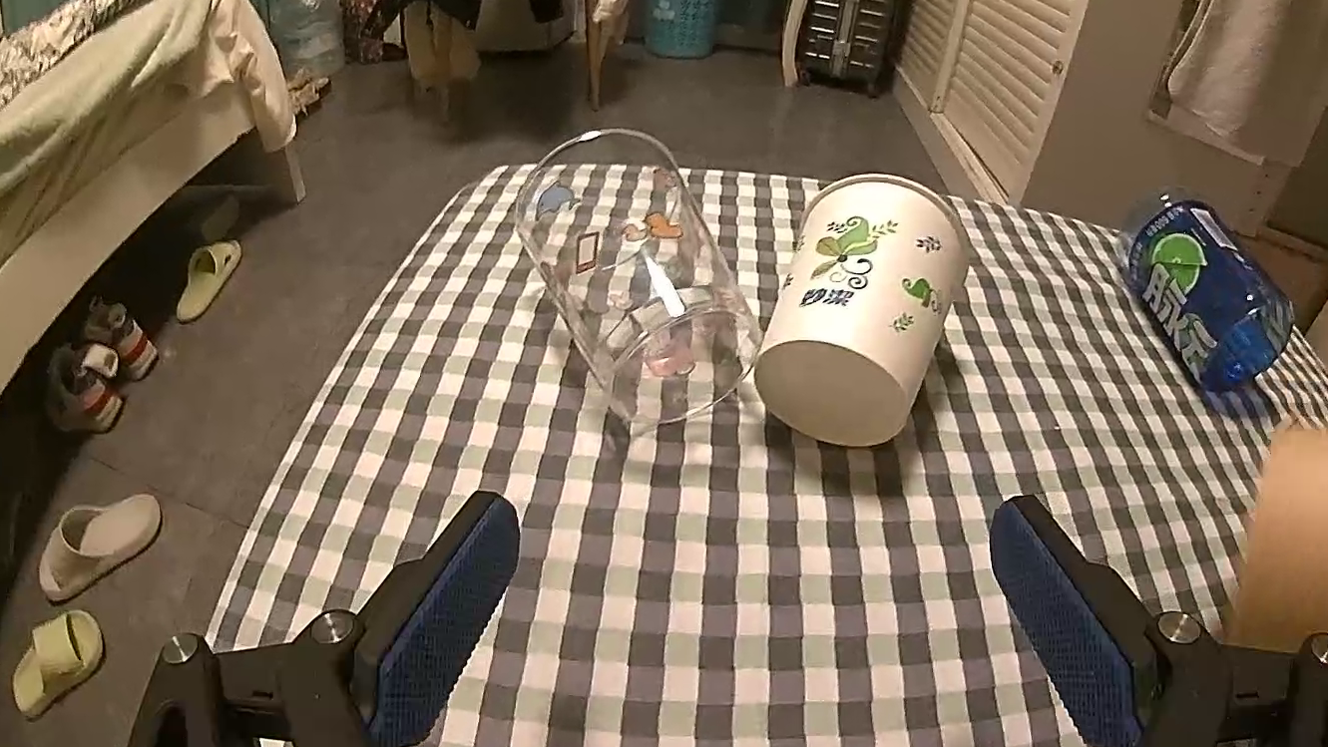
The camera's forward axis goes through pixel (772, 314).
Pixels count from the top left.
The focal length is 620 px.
Please state where the white floral paper cup is relative to the camera as three numbers (x, y, z) in millimetres, using axes x right, y down, z forward.
Answer: (34, -6, 185)
From the gripper camera's point of view, where exactly is the blue bottle? Please answer with x, y, z in millimetres using the axes x right, y down, z forward.
Answer: (225, -17, 245)
